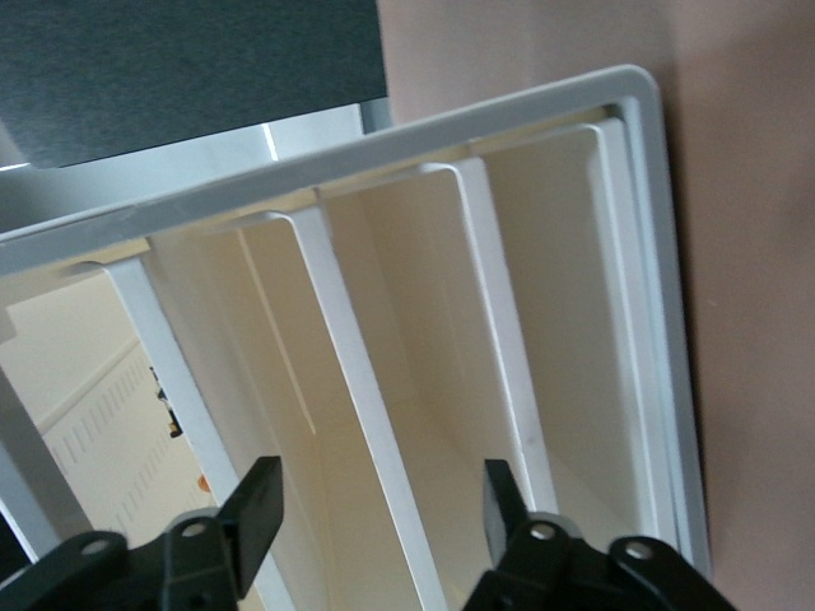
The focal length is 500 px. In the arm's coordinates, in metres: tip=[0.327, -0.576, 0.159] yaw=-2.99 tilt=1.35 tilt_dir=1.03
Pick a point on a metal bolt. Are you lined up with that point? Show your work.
Metal bolt: at (638, 550)
Going straight down, the gripper lands at: (772, 349)
Error right in the image ≈ 0.046 m (measured in the arm's xy plane; from this camera angle, the point appears left of the landing spot)
Error up in the image ≈ 0.057 m (measured in the arm's xy plane; from this camera angle, the point appears below the landing spot)
Image right, in the arm's axes = (cos(yaw), sin(yaw)) = (cos(-2.99), sin(-2.99)) = (-0.989, -0.151)
Image up, in the arm's axes = (-sin(yaw), cos(yaw)) = (0.151, -0.989)
Move = error right * image right + error up * image up = 0.046 * (-0.989, -0.151) + 0.057 * (0.151, -0.989) = (-0.037, -0.063) m
Target = tip + move = (0.327, -0.576) + (-0.037, -0.063) = (0.290, -0.639) m
Length of the move = sqrt((-0.037)^2 + (-0.063)^2) = 0.073 m
Lined up (within 0.02 m)? 0.073 >= 0.02, so no
